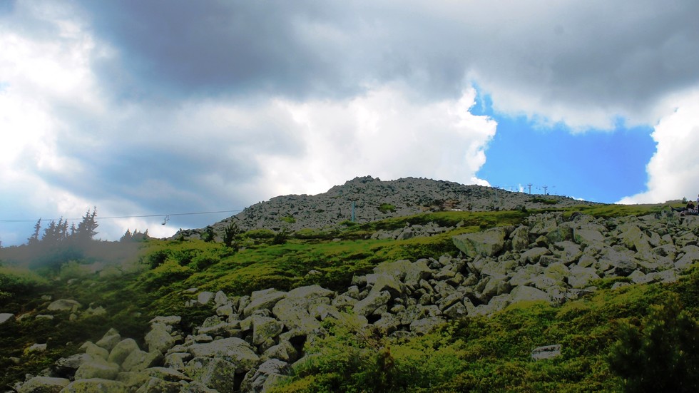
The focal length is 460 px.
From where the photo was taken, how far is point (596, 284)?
49.9 ft

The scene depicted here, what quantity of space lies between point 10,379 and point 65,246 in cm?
1851

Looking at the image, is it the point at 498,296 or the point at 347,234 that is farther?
the point at 347,234

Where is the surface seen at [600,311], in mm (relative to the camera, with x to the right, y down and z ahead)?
(6881, 3143, 12461)

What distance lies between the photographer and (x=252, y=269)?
23.3 metres

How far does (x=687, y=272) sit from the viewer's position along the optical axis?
1441 centimetres

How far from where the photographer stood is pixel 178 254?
2914 cm

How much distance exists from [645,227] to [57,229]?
44803 millimetres

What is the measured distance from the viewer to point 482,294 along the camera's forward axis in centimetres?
1656

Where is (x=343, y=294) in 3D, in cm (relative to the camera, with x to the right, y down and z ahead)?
(-24, 388, 1794)

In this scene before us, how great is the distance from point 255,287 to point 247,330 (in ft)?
17.6

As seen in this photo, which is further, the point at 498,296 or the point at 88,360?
the point at 498,296

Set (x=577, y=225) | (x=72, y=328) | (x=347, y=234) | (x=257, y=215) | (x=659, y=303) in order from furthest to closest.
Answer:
(x=257, y=215), (x=347, y=234), (x=577, y=225), (x=72, y=328), (x=659, y=303)

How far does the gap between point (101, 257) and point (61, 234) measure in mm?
13837

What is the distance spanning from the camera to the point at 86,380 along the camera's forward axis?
11055 millimetres

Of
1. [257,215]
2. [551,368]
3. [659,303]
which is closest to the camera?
[551,368]

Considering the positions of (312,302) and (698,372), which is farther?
(312,302)

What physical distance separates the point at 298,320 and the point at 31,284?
1502cm

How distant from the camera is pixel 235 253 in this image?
30.8 metres

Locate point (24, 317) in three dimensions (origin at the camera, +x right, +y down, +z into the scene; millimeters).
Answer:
(-12410, 4604, 17391)

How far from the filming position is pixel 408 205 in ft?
261

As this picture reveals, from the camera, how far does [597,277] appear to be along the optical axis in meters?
15.9

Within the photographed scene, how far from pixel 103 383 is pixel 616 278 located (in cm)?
1568
